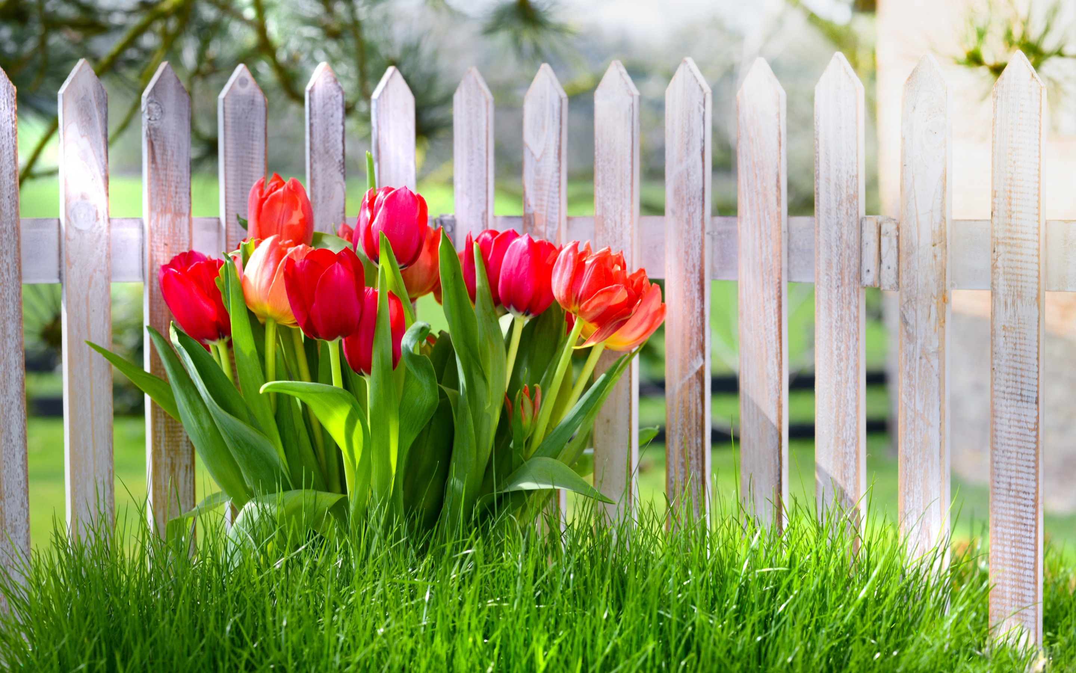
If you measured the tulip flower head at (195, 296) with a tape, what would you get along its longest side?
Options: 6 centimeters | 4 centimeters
6 centimeters
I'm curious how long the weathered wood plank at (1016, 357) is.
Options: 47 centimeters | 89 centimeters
47 centimeters
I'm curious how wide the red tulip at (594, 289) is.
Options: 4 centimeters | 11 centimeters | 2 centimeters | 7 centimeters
7 centimeters
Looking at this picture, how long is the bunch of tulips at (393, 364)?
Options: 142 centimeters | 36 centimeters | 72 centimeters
36 centimeters
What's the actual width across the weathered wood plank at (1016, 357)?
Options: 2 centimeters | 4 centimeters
4 centimeters
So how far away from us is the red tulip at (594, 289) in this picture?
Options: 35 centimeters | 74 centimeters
74 centimeters
